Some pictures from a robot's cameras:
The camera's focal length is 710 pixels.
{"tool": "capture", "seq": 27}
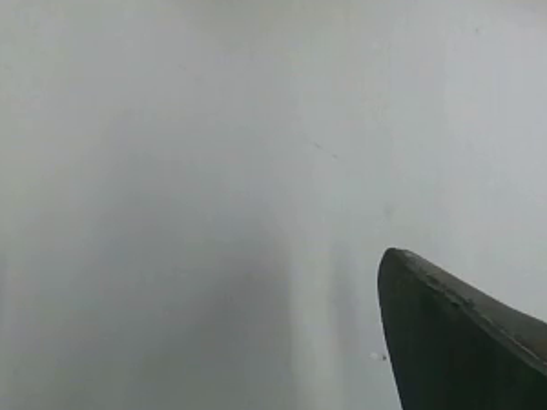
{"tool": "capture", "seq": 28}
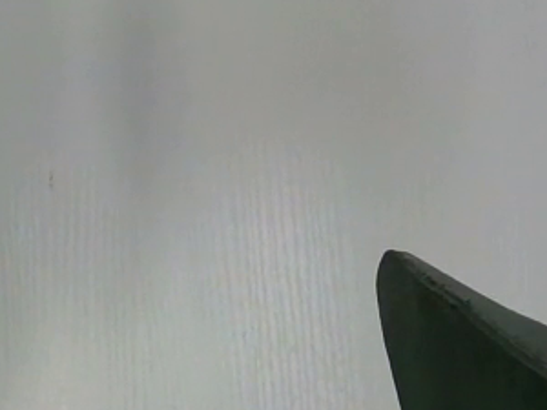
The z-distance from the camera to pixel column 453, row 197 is 37.5 centimeters.
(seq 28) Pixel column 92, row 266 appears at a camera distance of 30.6 centimeters.
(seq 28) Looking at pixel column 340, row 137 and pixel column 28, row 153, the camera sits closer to pixel column 28, row 153.
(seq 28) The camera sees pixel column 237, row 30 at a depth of 32.8 centimeters.
